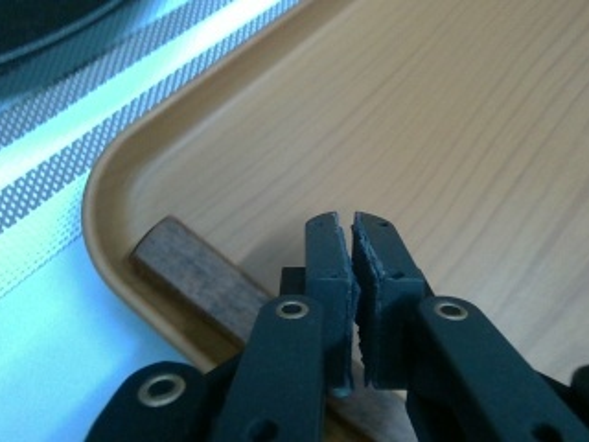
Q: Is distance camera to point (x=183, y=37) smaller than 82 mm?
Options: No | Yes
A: No
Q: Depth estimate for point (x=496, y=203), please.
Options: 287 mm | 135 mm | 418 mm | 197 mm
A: 135 mm
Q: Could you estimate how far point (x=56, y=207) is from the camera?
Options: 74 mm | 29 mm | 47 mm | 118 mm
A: 118 mm
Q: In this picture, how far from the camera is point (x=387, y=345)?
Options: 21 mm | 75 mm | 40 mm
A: 75 mm
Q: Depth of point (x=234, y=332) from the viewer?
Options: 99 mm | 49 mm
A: 99 mm
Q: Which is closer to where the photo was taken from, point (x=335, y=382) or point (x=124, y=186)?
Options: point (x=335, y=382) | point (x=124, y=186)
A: point (x=335, y=382)
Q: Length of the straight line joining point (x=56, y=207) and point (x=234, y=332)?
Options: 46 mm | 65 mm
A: 65 mm
